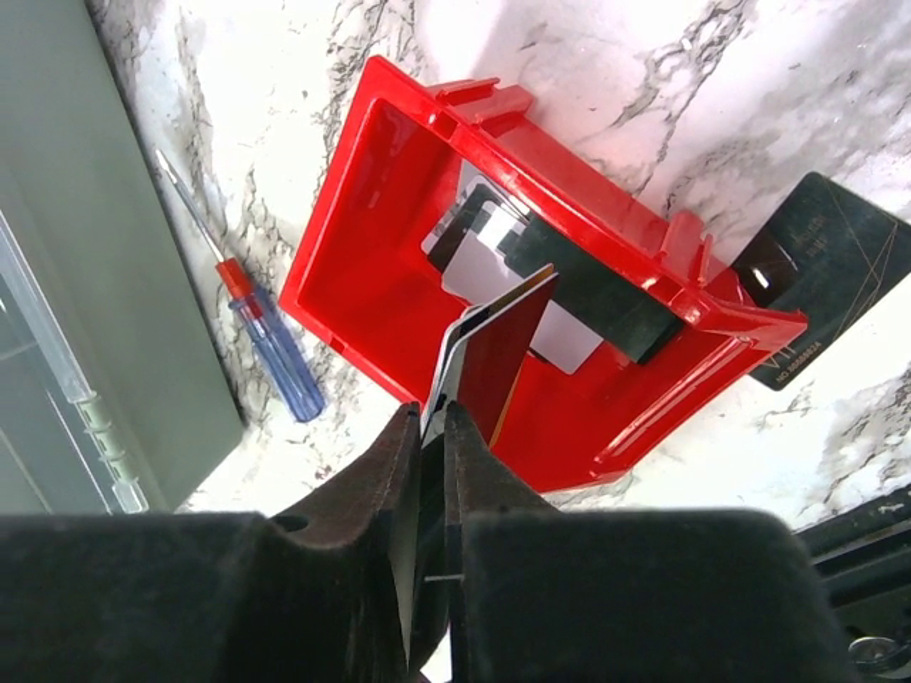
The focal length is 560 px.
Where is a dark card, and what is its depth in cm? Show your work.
Location: (830, 252)
Edges: (763, 228), (852, 323)
Size in the image = sqrt((852 - 763)^2 + (323 - 228)^2) = 130 px
True size ≈ 5.5 cm
Depth = focal length * true size / size in the image = 560 * 5.5 / 130 = 23.7 cm
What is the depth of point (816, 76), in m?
0.198
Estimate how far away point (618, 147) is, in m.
0.237
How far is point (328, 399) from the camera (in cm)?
39.1
